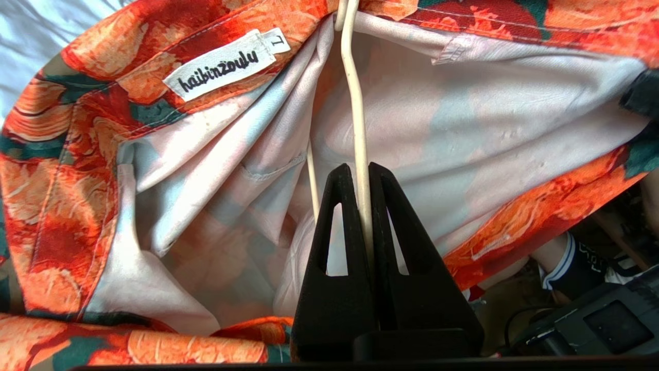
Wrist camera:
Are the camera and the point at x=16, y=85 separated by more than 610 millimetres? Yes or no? no
